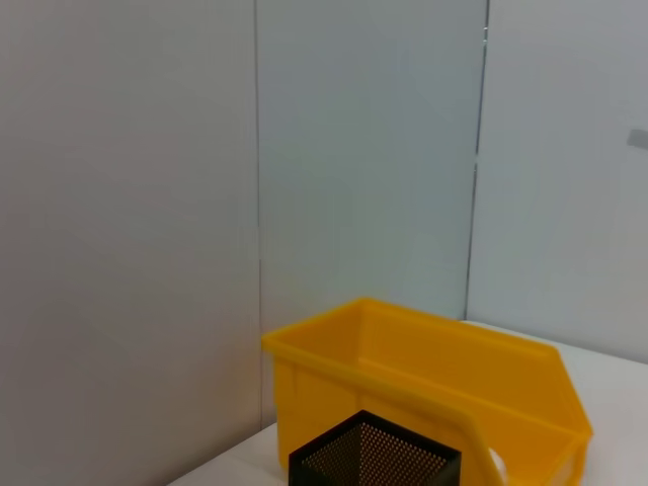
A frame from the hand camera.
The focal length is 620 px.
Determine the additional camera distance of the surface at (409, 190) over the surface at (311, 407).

Approximately 259 mm.

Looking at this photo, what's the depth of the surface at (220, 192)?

The depth is 512 mm.

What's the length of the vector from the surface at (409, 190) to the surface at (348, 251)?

About 126 mm apart.

